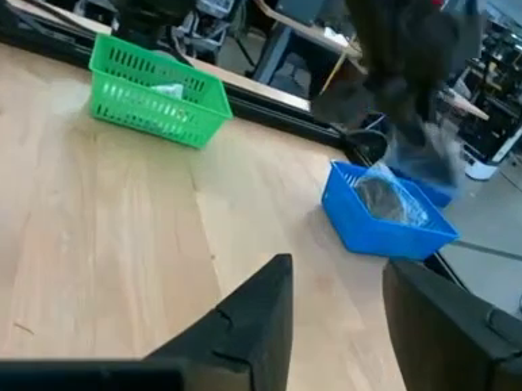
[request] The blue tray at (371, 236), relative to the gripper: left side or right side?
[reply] Right, I think.
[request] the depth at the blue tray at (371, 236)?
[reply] The depth is 47.0 centimeters.
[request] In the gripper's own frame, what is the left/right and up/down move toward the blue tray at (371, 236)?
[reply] Go 7.1 centimeters right and 14.9 centimeters down.
